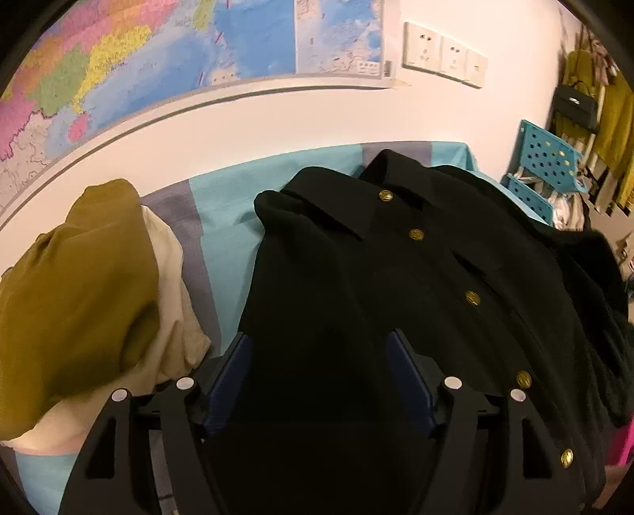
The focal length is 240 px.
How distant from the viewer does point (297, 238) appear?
0.713ft

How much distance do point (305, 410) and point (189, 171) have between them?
0.297 metres

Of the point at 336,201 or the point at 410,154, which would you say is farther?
the point at 410,154

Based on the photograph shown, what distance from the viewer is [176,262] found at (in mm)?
187

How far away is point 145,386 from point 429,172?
373mm

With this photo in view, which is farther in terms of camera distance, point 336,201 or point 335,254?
point 336,201

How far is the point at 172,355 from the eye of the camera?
0.135m

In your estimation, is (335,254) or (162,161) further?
(162,161)

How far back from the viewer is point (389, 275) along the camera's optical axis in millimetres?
202

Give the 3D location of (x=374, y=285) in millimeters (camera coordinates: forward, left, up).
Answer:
(195, -46, -10)

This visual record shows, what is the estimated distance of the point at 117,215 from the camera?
0.523 ft

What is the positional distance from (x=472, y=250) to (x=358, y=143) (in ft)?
0.788

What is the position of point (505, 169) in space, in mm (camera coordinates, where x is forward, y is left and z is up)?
(585, -622, 345)

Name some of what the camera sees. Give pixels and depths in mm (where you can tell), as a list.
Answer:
- wall [277,119]: 271 mm
- blue perforated basket [542,170]
- blue sheet [226,206]: 300 mm
- large black coat [356,285]: 197 mm

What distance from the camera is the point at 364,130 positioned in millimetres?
334

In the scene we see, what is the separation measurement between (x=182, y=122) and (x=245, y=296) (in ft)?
0.724

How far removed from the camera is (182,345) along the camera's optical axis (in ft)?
0.476

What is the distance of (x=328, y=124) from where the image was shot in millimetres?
306
